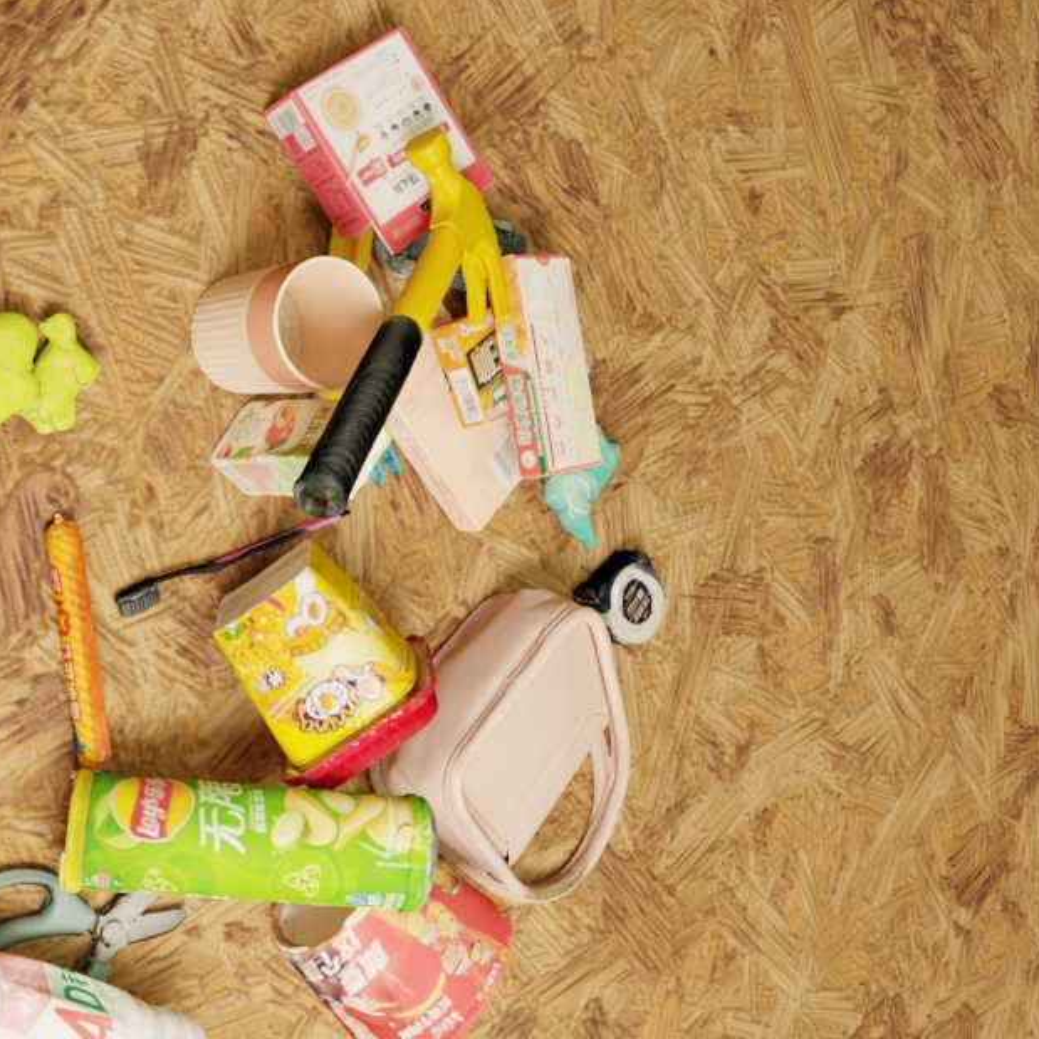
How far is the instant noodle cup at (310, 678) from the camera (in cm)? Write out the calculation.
Edges: (261, 571), (387, 753)
Actual span across the view ~ 14.2 cm
Apparent span = sqrt((387 - 261)**2 + (753 - 571)**2) = 221 px
Focal length ~ 1540 px
Depth = focal length * actual span / apparent span = 1540 * 14.2 / 221 = 99.0 cm
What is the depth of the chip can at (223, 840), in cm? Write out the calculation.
Edges: (66, 831), (435, 852)
Actual span across the view ~ 22.1 cm
Apparent span = sqrt((435 - 66)**2 + (852 - 831)**2) = 370 px
Depth = focal length * actual span / apparent span = 1540 * 22.1 / 370 = 92.0 cm
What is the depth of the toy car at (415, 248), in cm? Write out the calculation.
Edges: (387, 269), (528, 243)
Actual span across the view ~ 10.3 cm
Apparent span = sqrt((528 - 387)**2 + (269 - 243)**2) = 143 px
Depth = focal length * actual span / apparent span = 1540 * 10.3 / 143 = 110.9 cm
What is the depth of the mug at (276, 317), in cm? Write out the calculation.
Edges: (190, 321), (384, 319)
Actual span across the view ~ 12.4 cm
Apparent span = sqrt((384 - 190)**2 + (321 - 319)**2) = 194 px
Depth = focal length * actual span / apparent span = 1540 * 12.4 / 194 = 98.4 cm
